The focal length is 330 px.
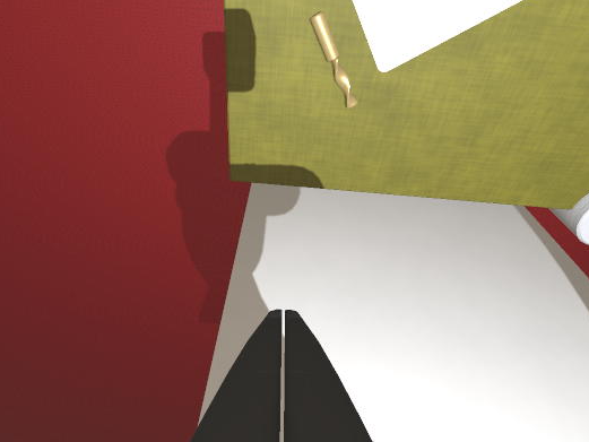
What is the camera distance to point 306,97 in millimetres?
332

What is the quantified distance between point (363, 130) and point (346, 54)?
0.260 ft

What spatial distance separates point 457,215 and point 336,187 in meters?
0.485

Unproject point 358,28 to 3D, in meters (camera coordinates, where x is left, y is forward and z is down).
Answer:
(-0.058, 0.293, -0.173)

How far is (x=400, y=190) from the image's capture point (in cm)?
40.2

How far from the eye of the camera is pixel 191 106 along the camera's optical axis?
103.8cm

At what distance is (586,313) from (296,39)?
0.649 metres

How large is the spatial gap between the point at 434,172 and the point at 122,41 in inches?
37.99

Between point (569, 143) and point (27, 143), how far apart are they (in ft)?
4.823

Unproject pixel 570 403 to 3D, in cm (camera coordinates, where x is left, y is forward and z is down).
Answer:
(-36.5, 44.9, 24.1)

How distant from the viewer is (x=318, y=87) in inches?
12.82

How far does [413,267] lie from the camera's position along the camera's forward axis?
617mm

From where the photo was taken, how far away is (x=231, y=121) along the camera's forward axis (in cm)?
34.9

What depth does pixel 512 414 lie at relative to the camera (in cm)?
43.0

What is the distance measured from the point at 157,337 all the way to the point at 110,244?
0.742m

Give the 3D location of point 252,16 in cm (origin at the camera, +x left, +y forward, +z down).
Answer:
(3.7, 28.7, -18.2)

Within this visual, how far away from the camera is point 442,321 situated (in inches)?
20.85

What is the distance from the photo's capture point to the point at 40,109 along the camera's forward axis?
3.436 feet
